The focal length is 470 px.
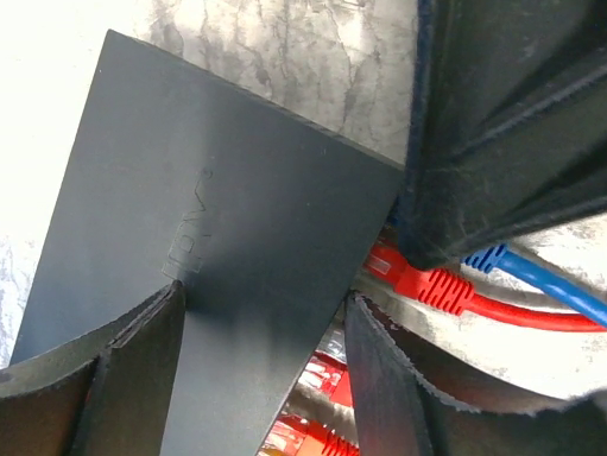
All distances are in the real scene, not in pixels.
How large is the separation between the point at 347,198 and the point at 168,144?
0.06m

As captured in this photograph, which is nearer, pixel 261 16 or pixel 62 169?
pixel 261 16

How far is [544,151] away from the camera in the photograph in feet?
0.33

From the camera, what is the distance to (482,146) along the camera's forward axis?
0.348 ft

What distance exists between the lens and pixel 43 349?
0.16 metres

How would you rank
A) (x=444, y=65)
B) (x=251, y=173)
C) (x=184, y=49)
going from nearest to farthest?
(x=444, y=65) → (x=251, y=173) → (x=184, y=49)

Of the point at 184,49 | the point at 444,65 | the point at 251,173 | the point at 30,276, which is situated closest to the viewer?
the point at 444,65

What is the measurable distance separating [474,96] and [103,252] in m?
0.12

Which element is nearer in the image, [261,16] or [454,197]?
[454,197]

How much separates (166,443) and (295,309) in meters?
0.07

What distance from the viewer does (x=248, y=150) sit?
0.450 ft

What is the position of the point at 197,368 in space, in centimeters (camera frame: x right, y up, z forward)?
(-3.5, -4.7, 15.2)

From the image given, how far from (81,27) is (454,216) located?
0.478 feet

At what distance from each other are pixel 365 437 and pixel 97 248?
10.3cm

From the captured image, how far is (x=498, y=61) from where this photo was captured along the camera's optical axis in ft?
0.32

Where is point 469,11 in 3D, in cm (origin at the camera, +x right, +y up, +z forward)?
(3.3, 4.3, 9.4)

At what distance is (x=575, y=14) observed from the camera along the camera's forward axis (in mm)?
86

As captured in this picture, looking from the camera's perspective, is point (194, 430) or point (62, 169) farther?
point (62, 169)

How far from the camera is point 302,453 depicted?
164 millimetres

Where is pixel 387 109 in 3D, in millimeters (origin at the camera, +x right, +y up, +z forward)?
(27, 38, 151)

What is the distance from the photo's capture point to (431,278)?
148 mm

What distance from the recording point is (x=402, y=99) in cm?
14.9

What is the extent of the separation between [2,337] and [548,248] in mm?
224
